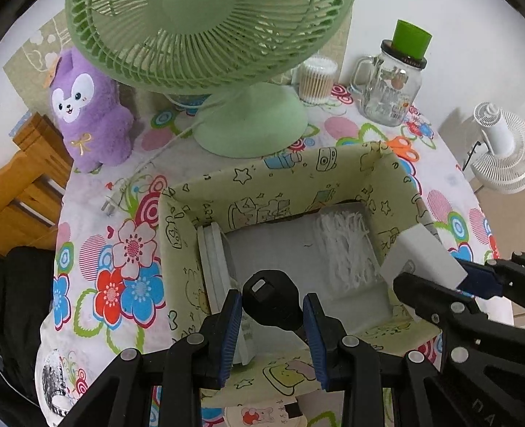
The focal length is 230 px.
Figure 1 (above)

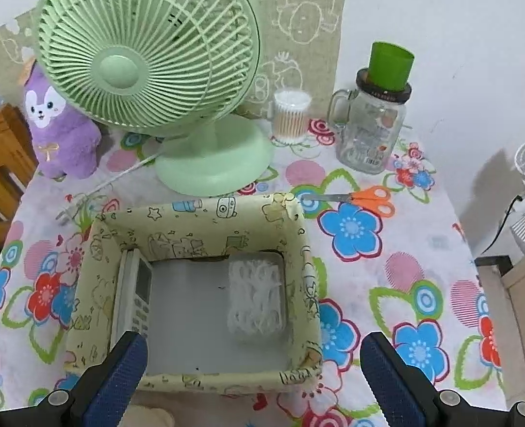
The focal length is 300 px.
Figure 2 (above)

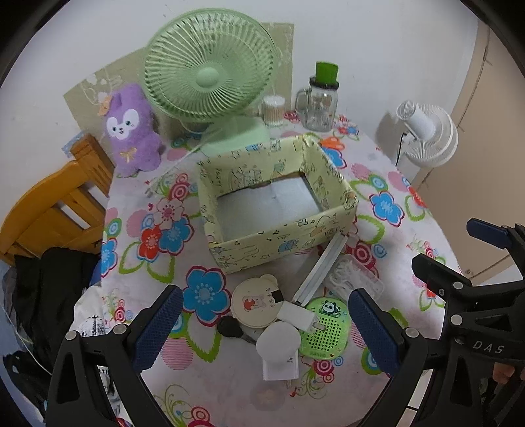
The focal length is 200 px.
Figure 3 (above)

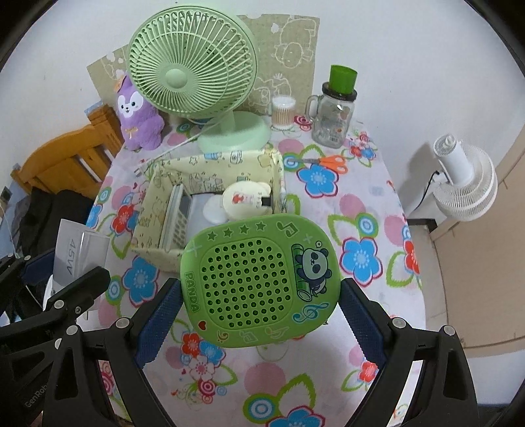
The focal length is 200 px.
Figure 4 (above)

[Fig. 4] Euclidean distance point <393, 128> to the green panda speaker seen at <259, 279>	66.9 cm
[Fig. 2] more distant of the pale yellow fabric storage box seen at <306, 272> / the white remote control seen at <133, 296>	The white remote control
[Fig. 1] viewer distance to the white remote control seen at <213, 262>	17.6 cm
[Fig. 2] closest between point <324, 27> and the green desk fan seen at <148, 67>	The green desk fan seen at <148, 67>
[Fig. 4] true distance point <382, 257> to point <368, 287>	6.1 cm
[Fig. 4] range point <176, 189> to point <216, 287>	25.8 cm
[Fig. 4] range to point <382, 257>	29.7 cm
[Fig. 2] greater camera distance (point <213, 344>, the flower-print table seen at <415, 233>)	The flower-print table seen at <415, 233>
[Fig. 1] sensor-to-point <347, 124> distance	31.6 cm
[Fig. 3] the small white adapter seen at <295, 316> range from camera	22.7 cm
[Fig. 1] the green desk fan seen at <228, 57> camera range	13.4 cm
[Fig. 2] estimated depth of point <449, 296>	30.3 cm
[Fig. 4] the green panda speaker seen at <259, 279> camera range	10.7 cm
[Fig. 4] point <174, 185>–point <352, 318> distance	32.9 cm
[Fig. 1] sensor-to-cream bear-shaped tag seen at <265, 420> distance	14.4 cm
